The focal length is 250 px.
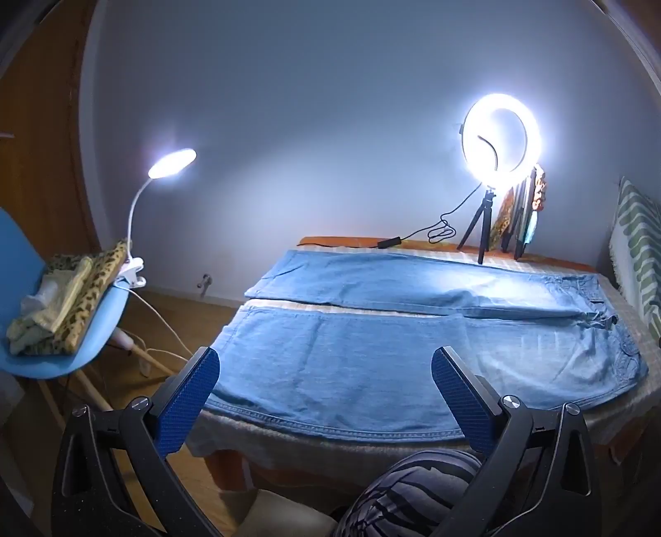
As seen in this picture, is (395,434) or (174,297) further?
(174,297)

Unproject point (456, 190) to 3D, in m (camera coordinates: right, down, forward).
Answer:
(0.357, -0.229, 0.612)

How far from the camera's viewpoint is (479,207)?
584mm

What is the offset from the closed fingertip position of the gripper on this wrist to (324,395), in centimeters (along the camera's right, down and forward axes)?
(-0.3, 11.4, 15.8)

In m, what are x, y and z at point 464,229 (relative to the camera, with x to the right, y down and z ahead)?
(0.401, -0.130, 0.657)

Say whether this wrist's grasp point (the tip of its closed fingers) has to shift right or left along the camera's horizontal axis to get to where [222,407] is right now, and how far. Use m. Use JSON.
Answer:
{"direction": "left", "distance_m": 0.131}

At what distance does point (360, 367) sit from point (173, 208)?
89.9cm

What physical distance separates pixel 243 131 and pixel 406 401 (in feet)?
2.535

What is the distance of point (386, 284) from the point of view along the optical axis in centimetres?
50.3

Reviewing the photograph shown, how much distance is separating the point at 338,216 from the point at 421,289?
1.159 feet

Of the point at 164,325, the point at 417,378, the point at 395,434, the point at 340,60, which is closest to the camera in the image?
the point at 395,434

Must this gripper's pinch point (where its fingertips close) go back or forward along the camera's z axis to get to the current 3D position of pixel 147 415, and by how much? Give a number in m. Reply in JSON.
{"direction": "back", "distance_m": 0.075}

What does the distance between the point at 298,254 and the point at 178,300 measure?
30.01 inches

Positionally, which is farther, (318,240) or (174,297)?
(174,297)

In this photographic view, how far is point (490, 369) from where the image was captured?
11.25 inches

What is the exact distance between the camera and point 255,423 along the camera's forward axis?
0.255 meters

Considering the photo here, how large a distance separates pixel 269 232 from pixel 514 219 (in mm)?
767

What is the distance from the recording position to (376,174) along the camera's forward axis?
0.645 meters

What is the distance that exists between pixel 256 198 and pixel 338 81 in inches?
17.04

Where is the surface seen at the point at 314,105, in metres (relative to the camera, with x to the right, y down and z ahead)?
(-0.033, -0.451, 0.577)

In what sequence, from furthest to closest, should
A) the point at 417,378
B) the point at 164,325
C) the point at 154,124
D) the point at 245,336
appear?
1. the point at 164,325
2. the point at 154,124
3. the point at 245,336
4. the point at 417,378

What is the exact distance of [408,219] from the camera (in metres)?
0.689

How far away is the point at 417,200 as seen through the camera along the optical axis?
2.150 ft

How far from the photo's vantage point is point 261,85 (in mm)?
564

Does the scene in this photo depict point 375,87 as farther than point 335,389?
Yes

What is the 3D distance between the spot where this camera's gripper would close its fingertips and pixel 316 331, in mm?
267

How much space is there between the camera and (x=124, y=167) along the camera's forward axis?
77.2cm
